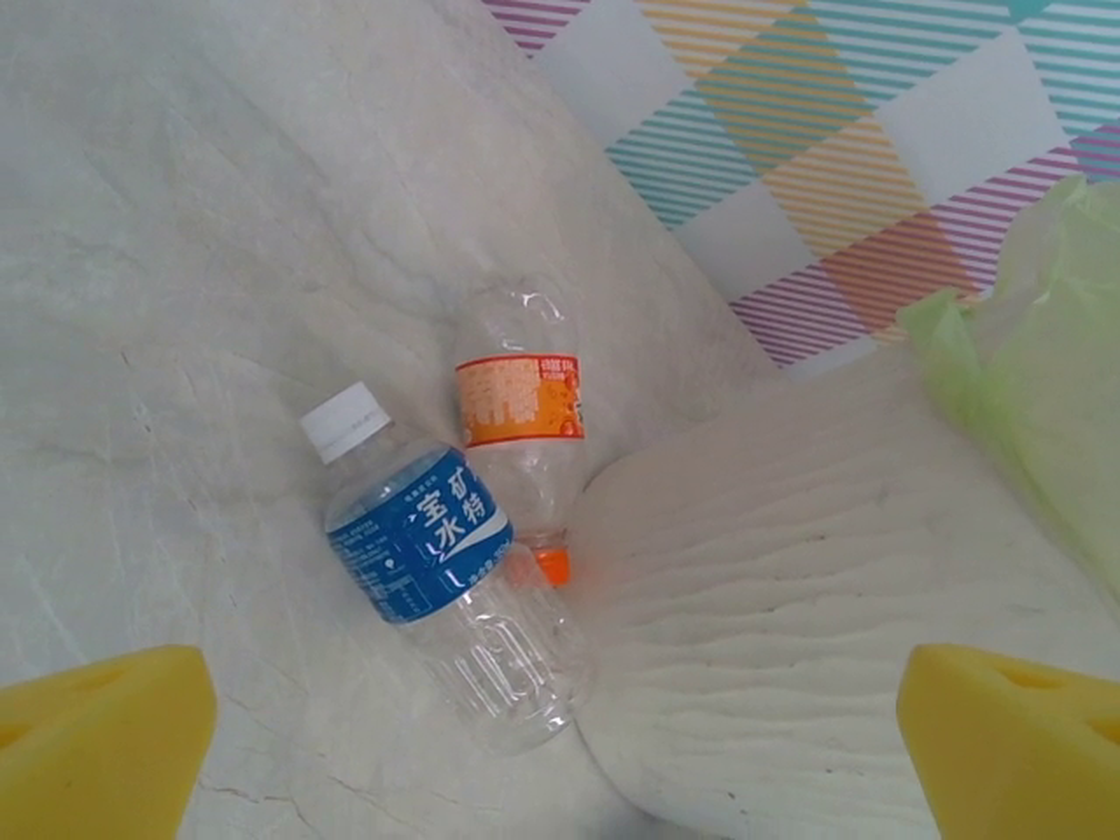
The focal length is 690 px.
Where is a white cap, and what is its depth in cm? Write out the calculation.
Position in the image: (352, 415)
Edge pixels: (312, 442), (375, 401)
Size in pixels = sqrt((375 - 312)**2 + (442 - 401)**2) = 75 px
Actual size ~ 2.9 cm
Depth = focal length * actual size / size in pixels = 690 * 2.9 / 75 = 26.7 cm
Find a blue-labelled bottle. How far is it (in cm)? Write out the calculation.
Position in the image: (417, 532)
Edge pixels: (325, 403), (562, 729)
Size in pixels = sqrt((562 - 325)**2 + (729 - 403)**2) = 403 px
Actual size ~ 15.8 cm
Depth = focal length * actual size / size in pixels = 690 * 15.8 / 403 = 27.1 cm
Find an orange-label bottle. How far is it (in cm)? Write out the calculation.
Position in the image: (515, 398)
Edge pixels: (461, 403), (578, 394)
Size in pixels = sqrt((578 - 461)**2 + (403 - 394)**2) = 117 px
Actual size ~ 5.8 cm
Depth = focal length * actual size / size in pixels = 690 * 5.8 / 117 = 34.2 cm
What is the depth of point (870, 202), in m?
0.511
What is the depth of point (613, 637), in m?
0.324
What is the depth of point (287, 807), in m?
0.249
